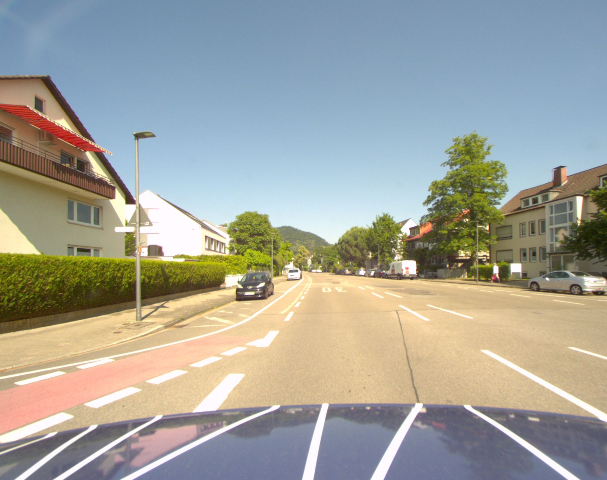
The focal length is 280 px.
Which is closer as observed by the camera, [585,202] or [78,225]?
[78,225]

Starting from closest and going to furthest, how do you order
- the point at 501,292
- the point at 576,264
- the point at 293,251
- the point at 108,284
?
1. the point at 108,284
2. the point at 501,292
3. the point at 576,264
4. the point at 293,251

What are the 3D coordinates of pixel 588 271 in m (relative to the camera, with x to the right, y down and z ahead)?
(24.84, 2.66, 21.90)

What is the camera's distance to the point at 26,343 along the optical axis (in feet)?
22.5

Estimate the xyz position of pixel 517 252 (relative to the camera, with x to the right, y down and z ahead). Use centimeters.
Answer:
(2421, 140, 2930)

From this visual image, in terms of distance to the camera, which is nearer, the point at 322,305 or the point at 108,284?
the point at 108,284

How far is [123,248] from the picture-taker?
71.9 ft

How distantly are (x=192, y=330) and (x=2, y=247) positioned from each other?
1228 centimetres

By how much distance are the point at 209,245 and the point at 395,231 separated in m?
32.6

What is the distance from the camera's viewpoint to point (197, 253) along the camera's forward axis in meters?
33.7

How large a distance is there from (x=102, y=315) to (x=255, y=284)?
652 centimetres

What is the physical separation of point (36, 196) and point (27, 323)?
11352mm

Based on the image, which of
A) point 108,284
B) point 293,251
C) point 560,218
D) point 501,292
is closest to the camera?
point 108,284

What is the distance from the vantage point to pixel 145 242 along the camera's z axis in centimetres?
3362

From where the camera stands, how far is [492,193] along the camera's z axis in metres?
30.4

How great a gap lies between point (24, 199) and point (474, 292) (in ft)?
83.6

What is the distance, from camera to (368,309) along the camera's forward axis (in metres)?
10.4

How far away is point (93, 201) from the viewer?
64.0 ft

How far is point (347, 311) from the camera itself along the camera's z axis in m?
10.3

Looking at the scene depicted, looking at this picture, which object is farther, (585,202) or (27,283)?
(585,202)

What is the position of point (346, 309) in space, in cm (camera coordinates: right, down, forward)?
(175, 277, 1069)

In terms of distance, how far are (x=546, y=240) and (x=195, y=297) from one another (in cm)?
3235

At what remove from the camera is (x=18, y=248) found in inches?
582
